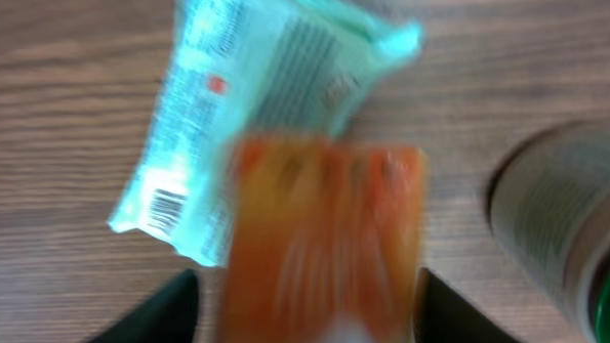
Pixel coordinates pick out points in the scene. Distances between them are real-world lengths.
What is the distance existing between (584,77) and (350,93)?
0.090 meters

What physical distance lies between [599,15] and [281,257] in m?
0.142

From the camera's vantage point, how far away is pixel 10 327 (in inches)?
7.47

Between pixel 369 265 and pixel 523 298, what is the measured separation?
5.28 inches

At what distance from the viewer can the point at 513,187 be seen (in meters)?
0.129

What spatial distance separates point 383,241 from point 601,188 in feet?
0.241

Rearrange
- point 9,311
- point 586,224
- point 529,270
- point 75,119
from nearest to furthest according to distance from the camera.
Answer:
1. point 586,224
2. point 529,270
3. point 75,119
4. point 9,311

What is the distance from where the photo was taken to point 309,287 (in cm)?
7.2

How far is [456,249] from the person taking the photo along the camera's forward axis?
15.5cm

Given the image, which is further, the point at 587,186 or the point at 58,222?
the point at 58,222

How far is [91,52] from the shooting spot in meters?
0.136

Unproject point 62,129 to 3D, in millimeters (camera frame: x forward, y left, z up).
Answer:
(147, 110, 19)

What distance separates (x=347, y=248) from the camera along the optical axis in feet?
0.239

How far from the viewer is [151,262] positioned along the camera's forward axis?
0.553ft

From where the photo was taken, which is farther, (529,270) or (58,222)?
(58,222)

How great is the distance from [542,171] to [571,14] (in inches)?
2.29

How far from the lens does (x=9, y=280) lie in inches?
7.02

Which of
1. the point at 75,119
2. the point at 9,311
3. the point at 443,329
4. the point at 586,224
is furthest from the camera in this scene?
the point at 9,311

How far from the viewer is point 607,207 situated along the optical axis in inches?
3.59

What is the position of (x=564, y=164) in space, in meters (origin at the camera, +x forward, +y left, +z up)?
(0.114, -0.089, 0.002)

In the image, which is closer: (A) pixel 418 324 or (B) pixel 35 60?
(A) pixel 418 324

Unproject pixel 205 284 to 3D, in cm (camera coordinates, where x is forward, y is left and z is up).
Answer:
(17.1, 5.1, -5.8)

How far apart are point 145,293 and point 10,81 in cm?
11.8
